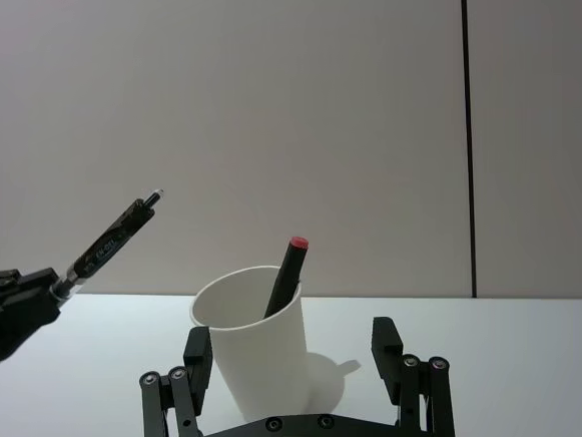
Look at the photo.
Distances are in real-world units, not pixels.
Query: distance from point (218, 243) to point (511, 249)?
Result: roughly 12.6 inches
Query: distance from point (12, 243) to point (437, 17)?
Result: roughly 26.0 inches
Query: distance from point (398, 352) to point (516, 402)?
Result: roughly 8.1 inches
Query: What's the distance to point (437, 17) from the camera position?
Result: roughly 12.6 inches
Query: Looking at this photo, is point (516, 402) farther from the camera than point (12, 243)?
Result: no
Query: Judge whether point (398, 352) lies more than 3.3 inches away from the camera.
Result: yes
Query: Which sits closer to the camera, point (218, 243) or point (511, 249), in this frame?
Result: point (511, 249)
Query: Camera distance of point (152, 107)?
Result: roughly 17.1 inches
